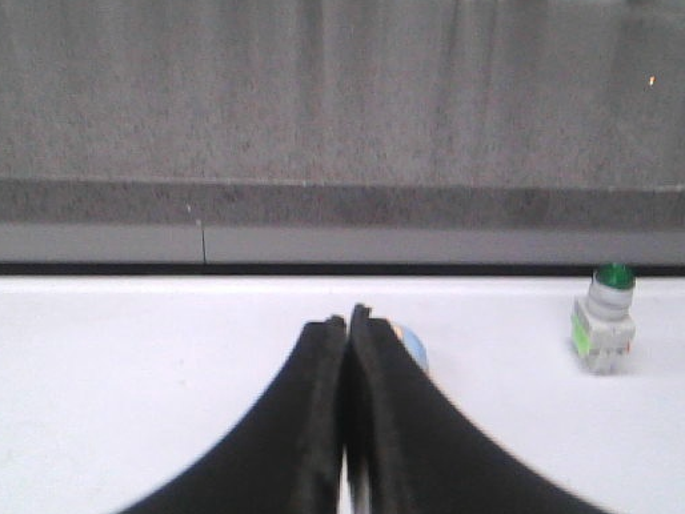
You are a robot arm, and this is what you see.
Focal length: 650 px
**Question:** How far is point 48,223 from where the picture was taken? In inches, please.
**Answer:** 19.5 in

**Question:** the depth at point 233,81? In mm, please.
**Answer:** 647 mm

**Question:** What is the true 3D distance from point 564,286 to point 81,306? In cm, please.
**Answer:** 38.8 cm

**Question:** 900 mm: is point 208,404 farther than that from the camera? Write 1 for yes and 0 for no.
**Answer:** 0

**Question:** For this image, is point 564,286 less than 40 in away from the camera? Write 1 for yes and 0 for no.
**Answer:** 1

